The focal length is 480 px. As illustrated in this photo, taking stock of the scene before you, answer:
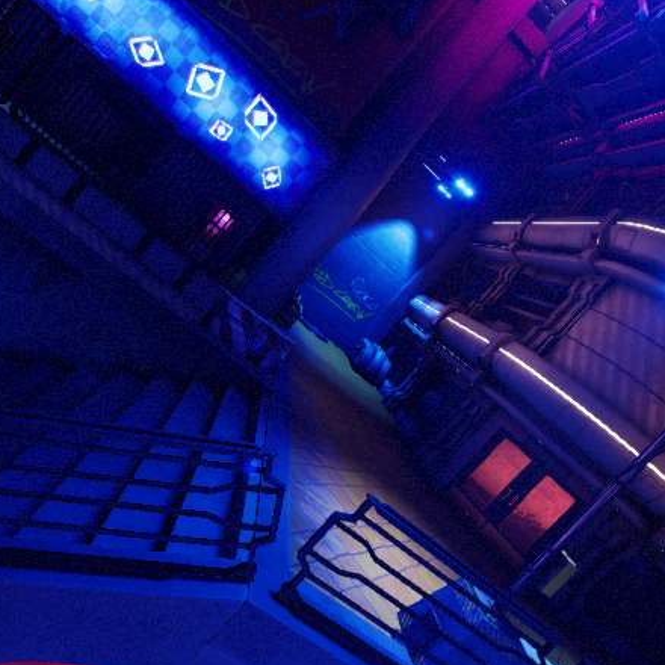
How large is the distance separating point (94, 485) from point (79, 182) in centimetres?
599

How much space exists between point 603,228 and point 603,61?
5303mm

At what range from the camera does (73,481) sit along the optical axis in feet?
19.4

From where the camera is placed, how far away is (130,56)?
14.5 m

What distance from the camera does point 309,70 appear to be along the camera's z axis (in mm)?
15650

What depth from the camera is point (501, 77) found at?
21.7m

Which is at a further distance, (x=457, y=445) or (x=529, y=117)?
(x=529, y=117)

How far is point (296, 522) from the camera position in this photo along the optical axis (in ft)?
21.2

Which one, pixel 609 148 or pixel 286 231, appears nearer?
pixel 286 231

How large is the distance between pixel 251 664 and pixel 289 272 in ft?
40.5

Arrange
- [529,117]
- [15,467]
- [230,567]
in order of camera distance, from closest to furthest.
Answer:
[15,467]
[230,567]
[529,117]

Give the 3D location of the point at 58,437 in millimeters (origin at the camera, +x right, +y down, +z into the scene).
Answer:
(-3822, 1472, 6945)

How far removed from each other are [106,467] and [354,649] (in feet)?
13.0

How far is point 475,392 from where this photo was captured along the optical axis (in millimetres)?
14545

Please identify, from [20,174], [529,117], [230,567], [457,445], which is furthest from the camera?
[529,117]

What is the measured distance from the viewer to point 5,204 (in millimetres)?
9141

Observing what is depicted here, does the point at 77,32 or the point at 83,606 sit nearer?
the point at 83,606

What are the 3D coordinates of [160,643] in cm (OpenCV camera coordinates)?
(-140, 255, 404)

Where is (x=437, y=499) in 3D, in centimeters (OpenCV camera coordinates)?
(288, 453, 1301)

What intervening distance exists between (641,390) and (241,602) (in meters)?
11.2

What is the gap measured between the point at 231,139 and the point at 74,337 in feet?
27.6

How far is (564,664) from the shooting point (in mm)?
9420

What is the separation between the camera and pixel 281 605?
4269 mm
